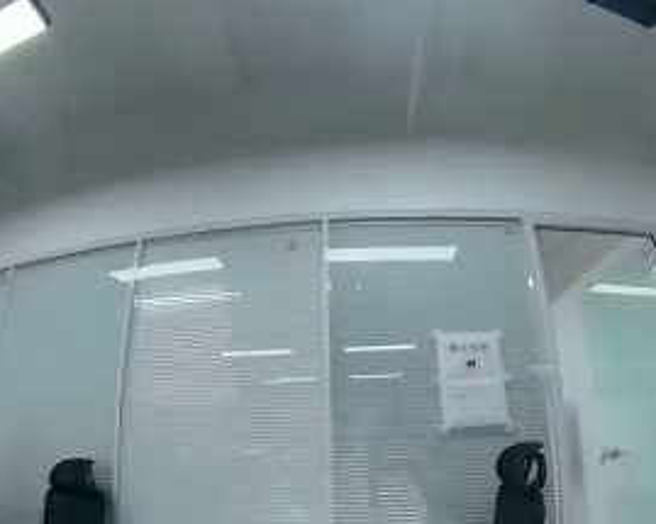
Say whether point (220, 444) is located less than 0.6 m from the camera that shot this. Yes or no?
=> No.
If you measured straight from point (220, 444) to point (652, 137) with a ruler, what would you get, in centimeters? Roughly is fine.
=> Approximately 335 cm.
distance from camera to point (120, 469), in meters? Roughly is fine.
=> Estimated at 1.53 m.
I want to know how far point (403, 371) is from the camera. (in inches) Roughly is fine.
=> The depth is 62 in.
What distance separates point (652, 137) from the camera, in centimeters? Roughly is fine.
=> Approximately 210 cm.
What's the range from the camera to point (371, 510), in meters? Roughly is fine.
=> It's 1.31 m away.
